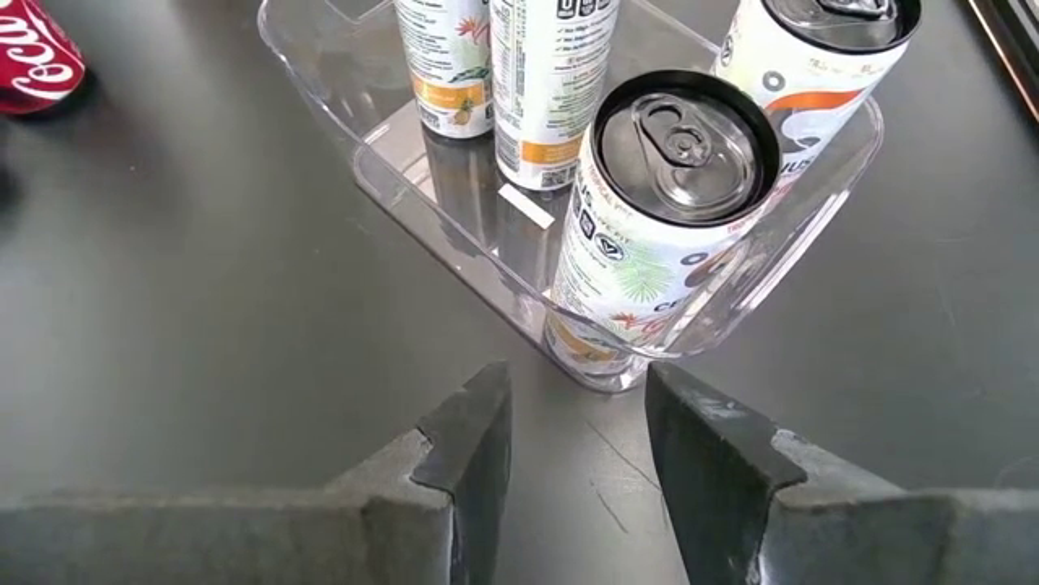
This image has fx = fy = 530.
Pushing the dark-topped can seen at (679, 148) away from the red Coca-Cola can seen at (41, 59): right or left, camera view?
right

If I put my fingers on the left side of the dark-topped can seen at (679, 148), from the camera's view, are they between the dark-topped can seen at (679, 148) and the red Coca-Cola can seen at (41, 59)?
yes

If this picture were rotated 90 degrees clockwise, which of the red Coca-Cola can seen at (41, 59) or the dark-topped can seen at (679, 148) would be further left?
the dark-topped can

